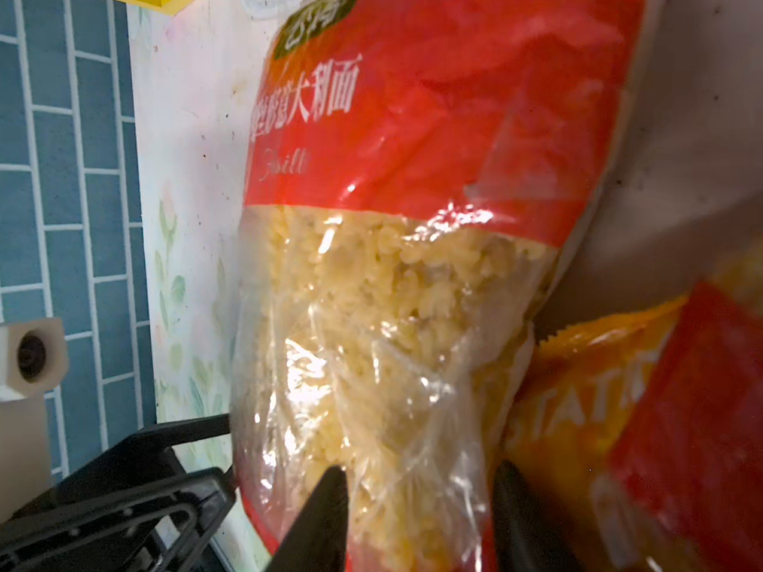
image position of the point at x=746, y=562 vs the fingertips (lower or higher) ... lower
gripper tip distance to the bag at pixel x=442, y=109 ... 0.08 m
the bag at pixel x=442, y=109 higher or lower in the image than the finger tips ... higher
